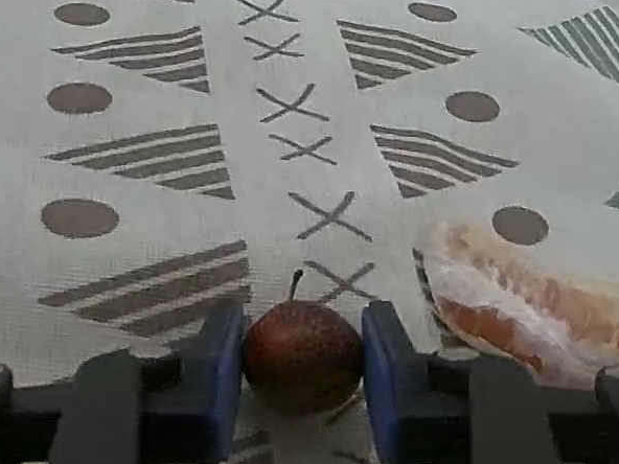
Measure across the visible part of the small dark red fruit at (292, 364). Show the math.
Physical size ≈ 2.0 cm
Endpoints: (259, 397), (342, 318)
Apparent size = √((342 − 259)² + (397 − 318)²) = 115 px
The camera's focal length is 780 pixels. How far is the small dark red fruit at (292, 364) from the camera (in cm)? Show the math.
Depth = focal length × physical size ÷ apparent size = 780 × 2.0 ÷ 115 = 13.6 cm
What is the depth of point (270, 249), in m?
0.180
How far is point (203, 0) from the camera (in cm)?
25.6
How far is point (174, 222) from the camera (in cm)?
18.0
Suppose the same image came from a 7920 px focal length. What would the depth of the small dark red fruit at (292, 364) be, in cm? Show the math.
Depth = focal length × physical size ÷ apparent size = 7920 × 2.0 ÷ 115 = 137.7 cm
